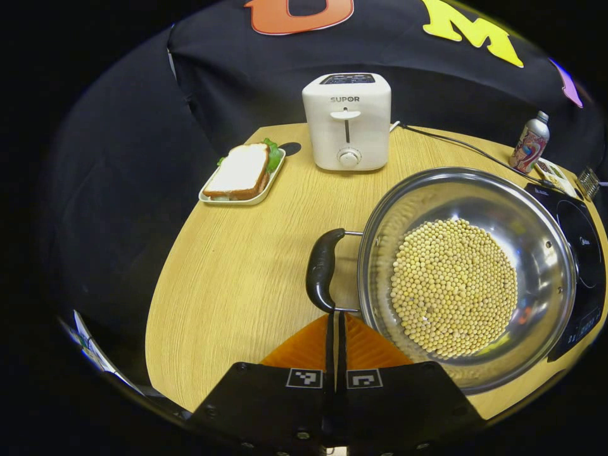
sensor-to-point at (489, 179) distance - 154 millimetres
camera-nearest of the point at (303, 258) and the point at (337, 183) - the point at (303, 258)
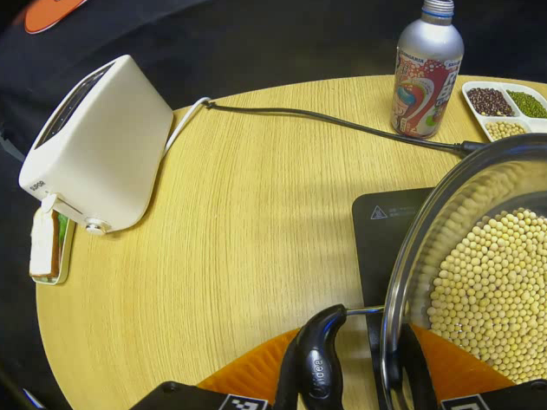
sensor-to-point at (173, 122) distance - 354 millimetres
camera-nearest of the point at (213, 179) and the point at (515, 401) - the point at (515, 401)
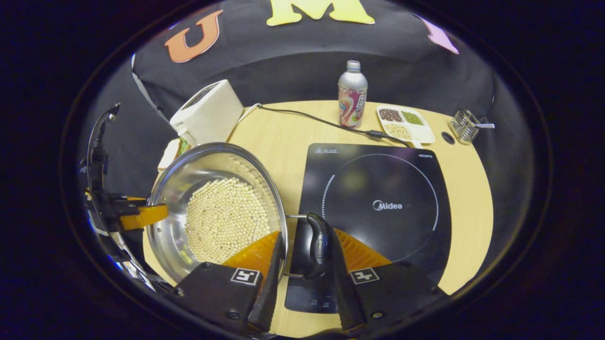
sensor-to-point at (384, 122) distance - 357 millimetres
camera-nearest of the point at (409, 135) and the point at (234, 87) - the point at (409, 135)
